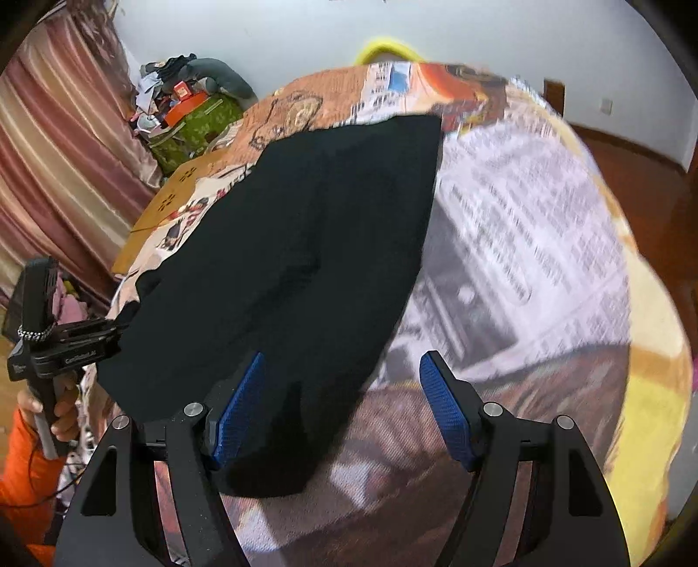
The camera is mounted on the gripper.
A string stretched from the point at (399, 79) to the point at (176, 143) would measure one hundred forty-two centimetres.
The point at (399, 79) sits forty-six centimetres from the camera.
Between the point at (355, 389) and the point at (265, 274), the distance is ten centimetres.
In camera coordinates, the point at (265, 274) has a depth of twenty centimetres.
